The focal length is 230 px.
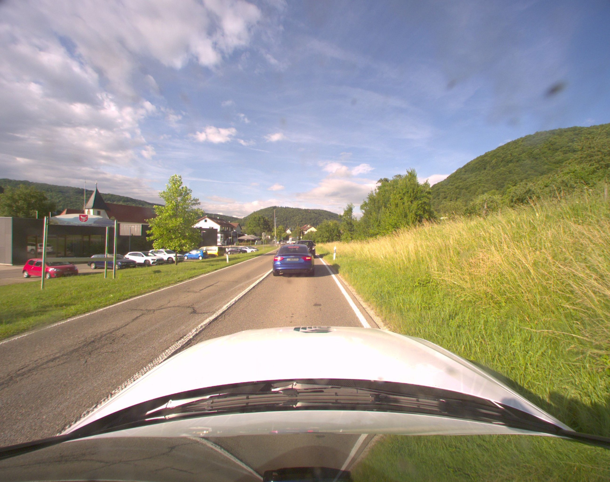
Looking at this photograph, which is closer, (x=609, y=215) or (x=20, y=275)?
(x=609, y=215)

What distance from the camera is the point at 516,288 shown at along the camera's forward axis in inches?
158

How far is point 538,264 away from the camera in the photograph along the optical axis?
4.85 m

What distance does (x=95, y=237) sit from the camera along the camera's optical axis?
31.9 meters

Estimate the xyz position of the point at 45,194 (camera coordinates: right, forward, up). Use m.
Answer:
(-65.27, 56.46, 10.95)

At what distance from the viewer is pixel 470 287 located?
15.8 feet

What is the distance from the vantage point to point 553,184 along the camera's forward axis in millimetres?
28995

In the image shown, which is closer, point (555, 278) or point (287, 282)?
point (555, 278)

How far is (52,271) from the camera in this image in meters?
17.0

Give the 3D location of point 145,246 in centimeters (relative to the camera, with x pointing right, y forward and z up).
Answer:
(-2639, 3679, -113)

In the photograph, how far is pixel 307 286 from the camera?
757 centimetres

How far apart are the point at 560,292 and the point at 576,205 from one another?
4.93 metres

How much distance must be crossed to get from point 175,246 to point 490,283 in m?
20.7

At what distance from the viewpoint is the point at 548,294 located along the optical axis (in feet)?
11.6

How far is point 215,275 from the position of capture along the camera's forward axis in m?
10.4

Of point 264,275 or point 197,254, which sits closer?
point 264,275

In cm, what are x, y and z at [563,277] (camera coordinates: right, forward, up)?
(388, 349, -57)

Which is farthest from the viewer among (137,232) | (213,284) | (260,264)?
(137,232)

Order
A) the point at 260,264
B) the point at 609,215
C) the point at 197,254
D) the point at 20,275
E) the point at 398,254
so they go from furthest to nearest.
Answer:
the point at 197,254 → the point at 20,275 → the point at 260,264 → the point at 398,254 → the point at 609,215

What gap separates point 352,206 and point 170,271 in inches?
1069

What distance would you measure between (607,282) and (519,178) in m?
75.8

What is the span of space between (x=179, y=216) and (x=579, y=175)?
50.5m

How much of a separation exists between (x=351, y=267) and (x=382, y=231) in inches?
429
